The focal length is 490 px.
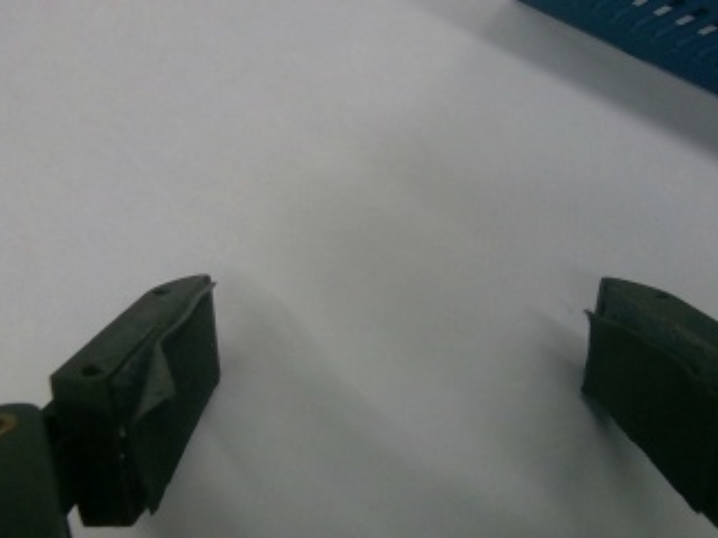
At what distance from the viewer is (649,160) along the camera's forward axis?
130mm

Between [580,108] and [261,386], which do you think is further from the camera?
[580,108]

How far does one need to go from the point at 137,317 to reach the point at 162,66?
10.0 cm

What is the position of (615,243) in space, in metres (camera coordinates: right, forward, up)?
(0.063, 0.118, 0.006)

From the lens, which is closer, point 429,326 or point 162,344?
point 162,344

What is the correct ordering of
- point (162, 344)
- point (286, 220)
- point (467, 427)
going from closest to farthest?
point (162, 344) < point (467, 427) < point (286, 220)

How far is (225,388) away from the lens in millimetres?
101

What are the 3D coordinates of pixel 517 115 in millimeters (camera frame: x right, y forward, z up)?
(44, 137, 43)

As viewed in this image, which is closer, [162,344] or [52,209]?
[162,344]

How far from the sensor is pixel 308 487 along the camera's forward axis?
9.3 centimetres

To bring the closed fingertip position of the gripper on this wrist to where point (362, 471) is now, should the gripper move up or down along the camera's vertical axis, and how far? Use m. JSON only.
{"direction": "down", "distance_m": 0.033}

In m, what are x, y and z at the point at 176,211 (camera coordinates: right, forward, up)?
(-0.045, 0.120, 0.014)

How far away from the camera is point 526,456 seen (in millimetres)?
96

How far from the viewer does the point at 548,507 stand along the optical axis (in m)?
0.09

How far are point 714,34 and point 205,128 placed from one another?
14.0cm

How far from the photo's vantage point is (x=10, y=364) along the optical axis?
10.2 centimetres

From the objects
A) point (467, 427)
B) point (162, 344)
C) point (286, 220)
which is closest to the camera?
point (162, 344)

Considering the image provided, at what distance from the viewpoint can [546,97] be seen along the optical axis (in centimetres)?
14.0

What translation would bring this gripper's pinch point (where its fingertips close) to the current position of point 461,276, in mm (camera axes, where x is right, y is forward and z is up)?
(15, 1, 5)

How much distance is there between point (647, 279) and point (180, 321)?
103mm

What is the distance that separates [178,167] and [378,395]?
7.7 centimetres

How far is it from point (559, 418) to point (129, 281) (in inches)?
3.88

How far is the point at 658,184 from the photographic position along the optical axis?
0.415 feet

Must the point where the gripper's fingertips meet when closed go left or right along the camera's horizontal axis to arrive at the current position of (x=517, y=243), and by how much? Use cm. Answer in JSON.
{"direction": "right", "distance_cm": 3.0}

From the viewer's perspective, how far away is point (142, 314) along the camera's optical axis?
0.07 m

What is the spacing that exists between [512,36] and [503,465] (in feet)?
0.41

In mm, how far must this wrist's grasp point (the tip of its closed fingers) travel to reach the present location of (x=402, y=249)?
12
